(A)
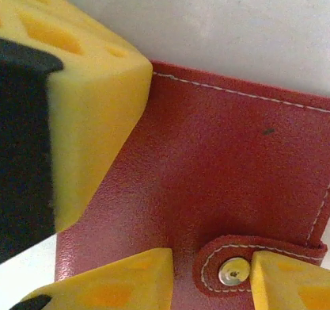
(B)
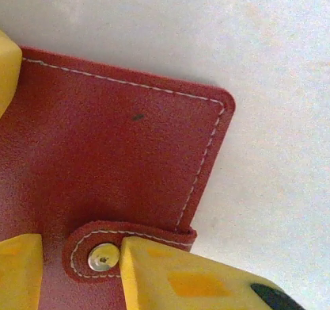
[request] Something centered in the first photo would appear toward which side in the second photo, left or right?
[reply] left
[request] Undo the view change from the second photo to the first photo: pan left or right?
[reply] right
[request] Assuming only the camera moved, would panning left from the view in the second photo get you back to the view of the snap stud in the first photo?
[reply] yes
